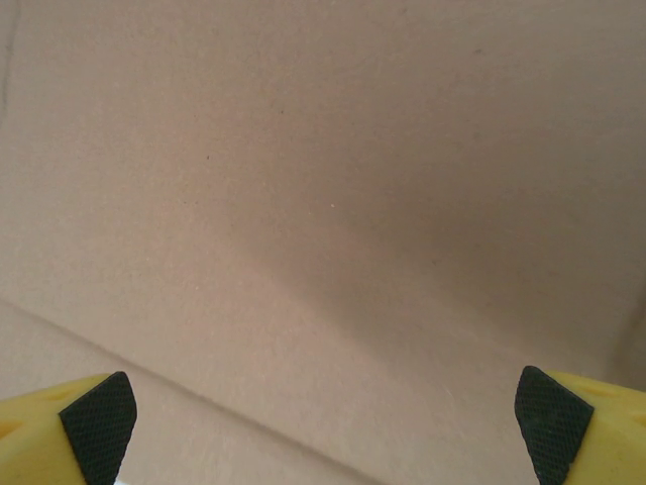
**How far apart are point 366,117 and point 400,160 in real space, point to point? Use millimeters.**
20

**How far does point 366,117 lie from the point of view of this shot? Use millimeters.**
142

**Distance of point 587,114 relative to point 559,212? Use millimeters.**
31

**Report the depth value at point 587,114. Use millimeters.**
121

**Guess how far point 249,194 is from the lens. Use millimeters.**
156

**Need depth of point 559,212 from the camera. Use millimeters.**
123

